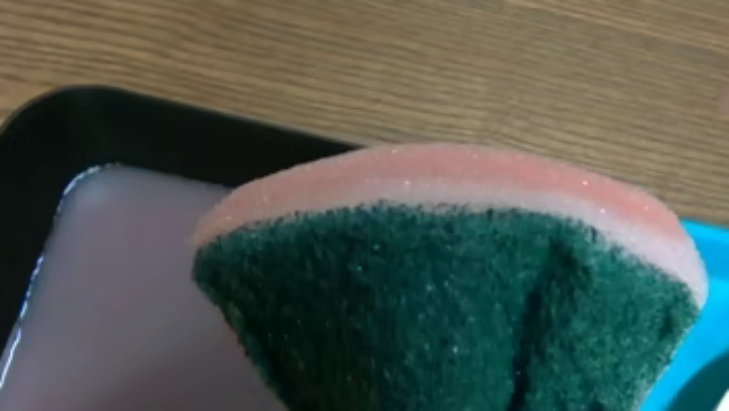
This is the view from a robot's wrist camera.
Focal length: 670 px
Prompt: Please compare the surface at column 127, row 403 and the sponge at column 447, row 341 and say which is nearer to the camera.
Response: sponge at column 447, row 341

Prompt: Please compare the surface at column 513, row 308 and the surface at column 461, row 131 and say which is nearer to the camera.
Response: surface at column 513, row 308

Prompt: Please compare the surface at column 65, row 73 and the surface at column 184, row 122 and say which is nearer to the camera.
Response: surface at column 184, row 122

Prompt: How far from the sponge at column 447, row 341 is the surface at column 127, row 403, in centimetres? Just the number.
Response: 17.9

